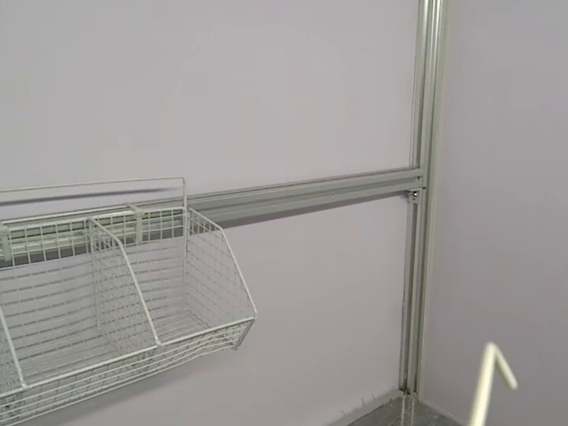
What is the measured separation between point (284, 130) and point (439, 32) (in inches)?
12.74

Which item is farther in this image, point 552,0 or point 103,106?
point 552,0

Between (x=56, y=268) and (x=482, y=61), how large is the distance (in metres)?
0.649

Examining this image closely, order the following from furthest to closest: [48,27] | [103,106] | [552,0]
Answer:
[552,0]
[103,106]
[48,27]

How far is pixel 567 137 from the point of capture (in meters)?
0.719

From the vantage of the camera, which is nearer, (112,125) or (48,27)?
(48,27)

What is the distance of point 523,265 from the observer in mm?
801

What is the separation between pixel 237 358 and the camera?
801 mm

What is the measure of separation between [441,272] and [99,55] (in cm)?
62.7

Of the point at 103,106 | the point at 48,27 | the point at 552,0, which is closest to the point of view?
the point at 48,27

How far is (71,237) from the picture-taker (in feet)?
2.042

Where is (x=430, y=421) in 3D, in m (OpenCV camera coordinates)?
(0.259, 0.344, 0.887)

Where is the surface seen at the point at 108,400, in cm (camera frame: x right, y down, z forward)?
(-20.6, 21.9, 70.1)

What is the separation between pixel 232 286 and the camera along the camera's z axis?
77.2 centimetres

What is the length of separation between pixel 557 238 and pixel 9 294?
2.302ft

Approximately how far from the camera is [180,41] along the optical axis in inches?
25.96

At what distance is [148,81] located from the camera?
64.8 cm

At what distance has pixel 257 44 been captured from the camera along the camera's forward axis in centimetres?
71.6

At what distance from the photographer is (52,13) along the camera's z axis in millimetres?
585

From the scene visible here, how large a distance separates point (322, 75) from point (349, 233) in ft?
0.789

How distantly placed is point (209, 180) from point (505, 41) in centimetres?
48.0

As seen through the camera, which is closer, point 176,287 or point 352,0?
point 176,287

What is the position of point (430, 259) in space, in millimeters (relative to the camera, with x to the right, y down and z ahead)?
(277, 81, 961)
